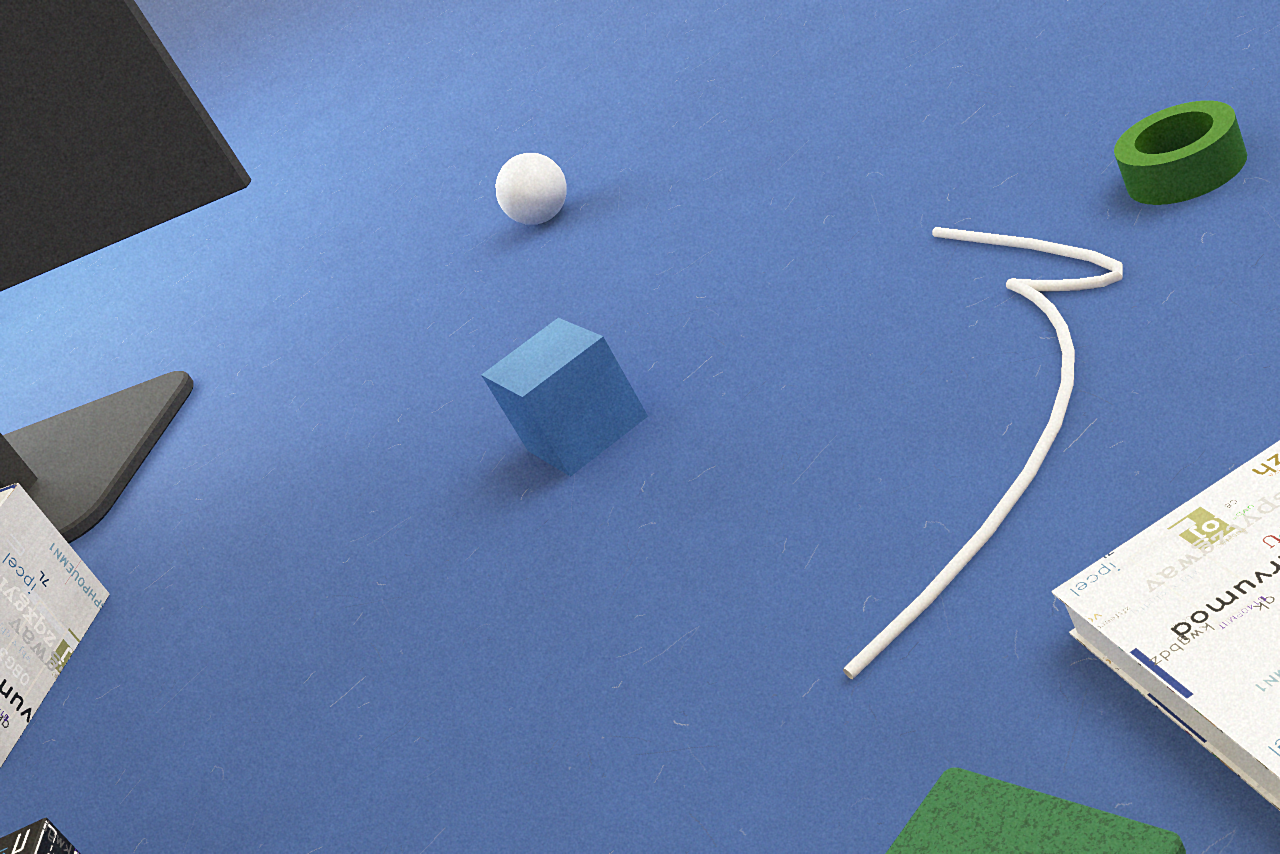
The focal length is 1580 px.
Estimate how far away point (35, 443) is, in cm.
103.0
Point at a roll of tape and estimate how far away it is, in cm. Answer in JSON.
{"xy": [1184, 165], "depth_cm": 63.2}
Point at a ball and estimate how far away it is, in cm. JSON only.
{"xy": [531, 188], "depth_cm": 92.9}
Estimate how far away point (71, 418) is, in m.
1.037
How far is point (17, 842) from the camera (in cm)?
52.7
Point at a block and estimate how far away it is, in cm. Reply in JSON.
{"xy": [565, 395], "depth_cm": 67.9}
